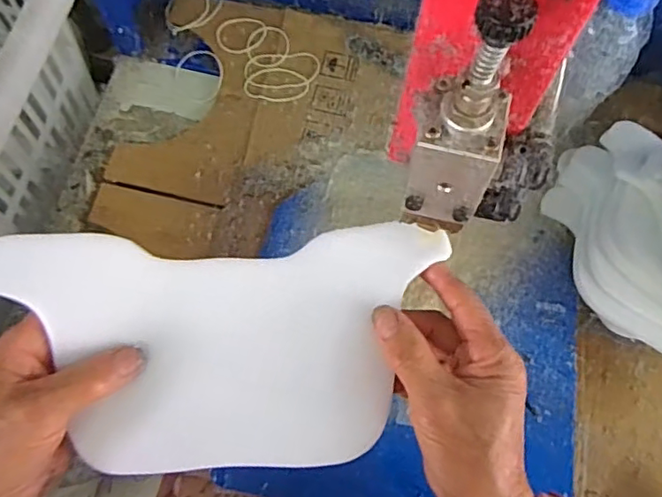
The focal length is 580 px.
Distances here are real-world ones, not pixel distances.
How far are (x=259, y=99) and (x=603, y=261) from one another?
1.195 feet

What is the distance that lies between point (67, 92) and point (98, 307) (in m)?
0.372

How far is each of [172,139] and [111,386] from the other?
32.6cm

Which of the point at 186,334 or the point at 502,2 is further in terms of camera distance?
the point at 186,334

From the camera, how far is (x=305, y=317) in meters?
0.346

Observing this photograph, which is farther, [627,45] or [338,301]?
[627,45]

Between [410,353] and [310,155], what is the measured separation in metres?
0.314

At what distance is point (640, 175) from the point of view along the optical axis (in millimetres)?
484

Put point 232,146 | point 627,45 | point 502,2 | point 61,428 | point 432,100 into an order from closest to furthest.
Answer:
point 502,2 < point 432,100 < point 61,428 < point 627,45 < point 232,146

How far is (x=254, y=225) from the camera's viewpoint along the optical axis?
0.560m

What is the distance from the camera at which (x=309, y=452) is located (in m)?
0.335

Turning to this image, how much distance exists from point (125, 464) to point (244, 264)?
0.129m

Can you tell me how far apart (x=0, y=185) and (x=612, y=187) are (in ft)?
1.831

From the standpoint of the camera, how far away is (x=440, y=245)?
34.9 cm

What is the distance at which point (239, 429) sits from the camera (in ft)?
1.100

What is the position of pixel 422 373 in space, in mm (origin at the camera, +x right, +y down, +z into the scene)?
(50, 69, 319)

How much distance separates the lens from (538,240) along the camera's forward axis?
559mm

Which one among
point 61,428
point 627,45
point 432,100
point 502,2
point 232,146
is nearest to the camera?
point 502,2

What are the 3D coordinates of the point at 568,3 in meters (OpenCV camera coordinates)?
(0.082, -0.084, 0.202)

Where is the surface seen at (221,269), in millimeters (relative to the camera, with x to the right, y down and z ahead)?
(-65, 13, 346)

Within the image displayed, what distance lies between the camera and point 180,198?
0.565 m

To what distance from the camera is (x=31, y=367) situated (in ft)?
1.043

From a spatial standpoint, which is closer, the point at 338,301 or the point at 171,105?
the point at 338,301
